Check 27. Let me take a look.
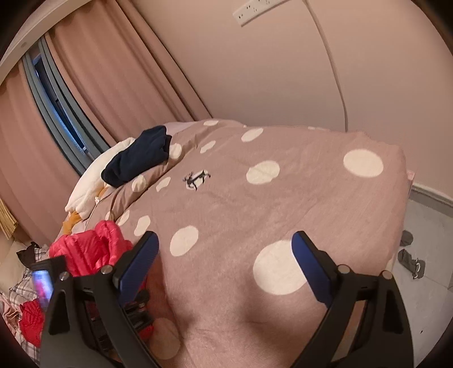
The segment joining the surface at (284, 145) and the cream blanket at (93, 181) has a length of 877 mm.
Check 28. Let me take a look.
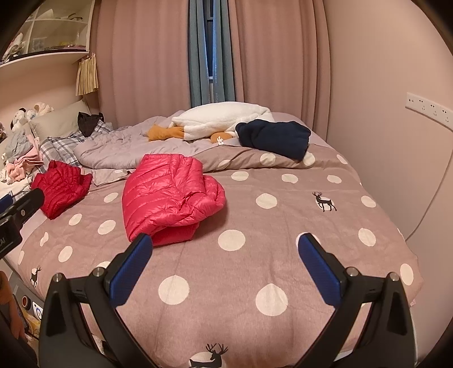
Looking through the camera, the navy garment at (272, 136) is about 696 mm away.
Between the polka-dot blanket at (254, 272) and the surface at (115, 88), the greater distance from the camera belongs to the surface at (115, 88).
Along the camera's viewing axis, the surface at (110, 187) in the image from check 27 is 666 mm out.
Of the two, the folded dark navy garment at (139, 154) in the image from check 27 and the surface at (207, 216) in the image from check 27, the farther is the folded dark navy garment at (139, 154) in the image from check 27.
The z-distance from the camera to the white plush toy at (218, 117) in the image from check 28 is 822 mm.
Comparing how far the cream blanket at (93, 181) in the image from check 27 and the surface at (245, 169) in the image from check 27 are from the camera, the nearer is the surface at (245, 169) in the image from check 27.
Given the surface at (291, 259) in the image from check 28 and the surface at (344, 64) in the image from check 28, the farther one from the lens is the surface at (344, 64) in the image from check 28.
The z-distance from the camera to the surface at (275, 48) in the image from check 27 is 603 mm.
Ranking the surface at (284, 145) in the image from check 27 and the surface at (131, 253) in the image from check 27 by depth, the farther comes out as the surface at (284, 145) in the image from check 27.
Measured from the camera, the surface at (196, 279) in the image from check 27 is 229 mm away.
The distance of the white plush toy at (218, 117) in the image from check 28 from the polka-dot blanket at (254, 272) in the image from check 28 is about 723 mm.
